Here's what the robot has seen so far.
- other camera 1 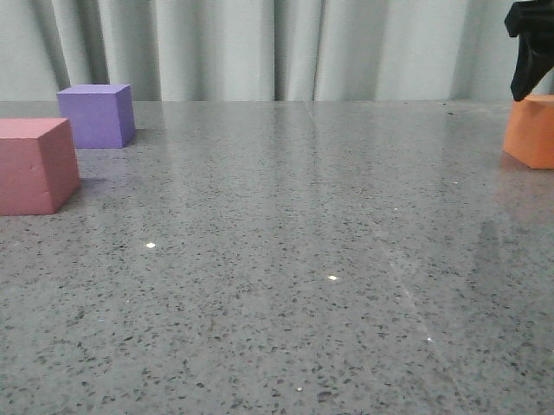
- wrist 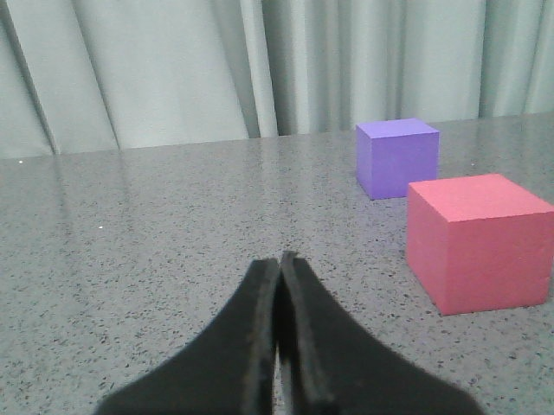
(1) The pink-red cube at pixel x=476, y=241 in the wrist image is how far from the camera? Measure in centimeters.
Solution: 22.4
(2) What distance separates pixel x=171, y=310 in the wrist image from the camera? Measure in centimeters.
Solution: 26.3
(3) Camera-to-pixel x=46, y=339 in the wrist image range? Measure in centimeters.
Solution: 25.0
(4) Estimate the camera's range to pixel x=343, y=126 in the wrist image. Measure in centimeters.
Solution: 66.4
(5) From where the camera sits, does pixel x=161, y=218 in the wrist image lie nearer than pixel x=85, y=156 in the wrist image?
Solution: Yes
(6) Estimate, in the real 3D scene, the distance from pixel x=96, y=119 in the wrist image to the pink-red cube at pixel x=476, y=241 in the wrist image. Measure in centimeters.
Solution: 55.6
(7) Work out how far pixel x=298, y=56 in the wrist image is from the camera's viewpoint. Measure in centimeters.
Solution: 60.0
